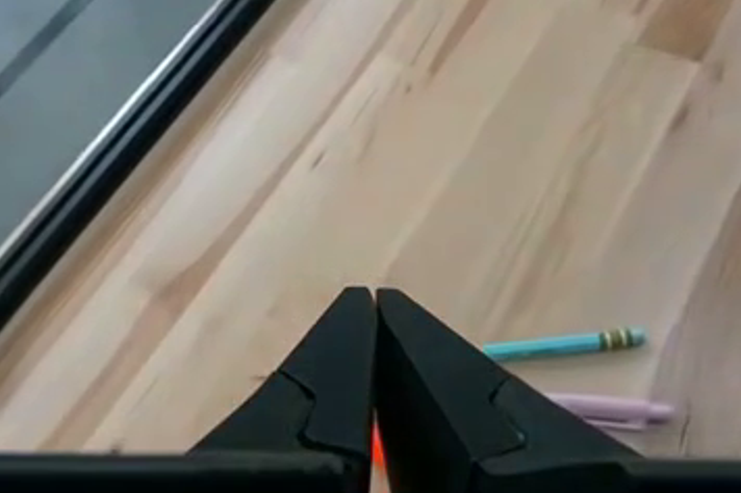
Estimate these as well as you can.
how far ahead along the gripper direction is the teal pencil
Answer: 18.4 cm
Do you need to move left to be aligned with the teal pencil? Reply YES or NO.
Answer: NO
